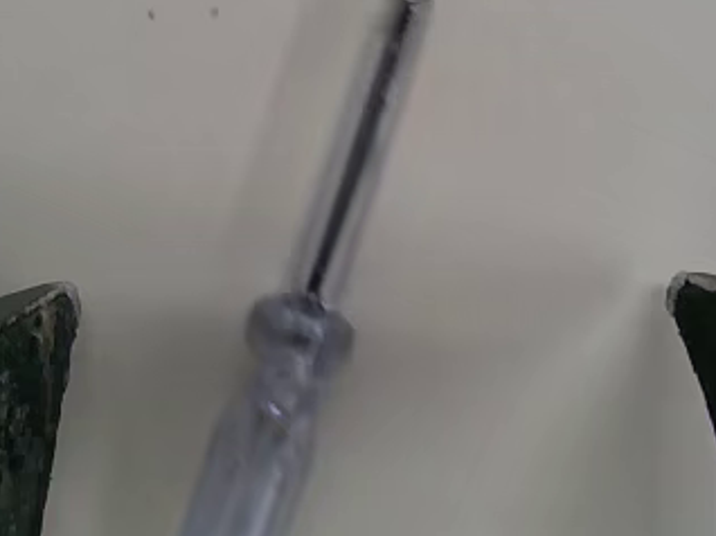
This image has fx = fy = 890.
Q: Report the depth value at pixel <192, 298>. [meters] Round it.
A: Somewhere near 0.11 m.
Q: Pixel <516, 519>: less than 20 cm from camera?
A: yes
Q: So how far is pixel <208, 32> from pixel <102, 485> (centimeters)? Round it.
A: Straight line: 6 cm.
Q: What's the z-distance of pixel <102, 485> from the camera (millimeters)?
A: Somewhere near 109 mm.
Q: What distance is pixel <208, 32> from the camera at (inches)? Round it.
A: Its depth is about 4 in.
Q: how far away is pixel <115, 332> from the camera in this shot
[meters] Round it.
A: Looks like 0.11 m.
